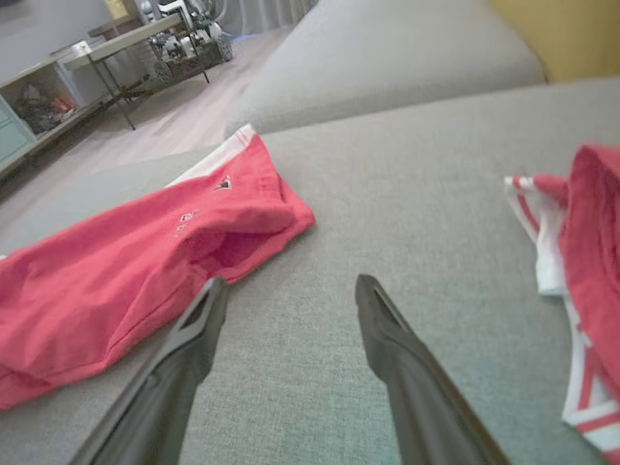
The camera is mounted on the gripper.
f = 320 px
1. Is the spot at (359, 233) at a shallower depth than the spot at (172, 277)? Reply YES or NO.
NO
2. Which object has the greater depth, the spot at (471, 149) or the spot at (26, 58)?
the spot at (26, 58)
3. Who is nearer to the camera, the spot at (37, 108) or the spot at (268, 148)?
the spot at (268, 148)
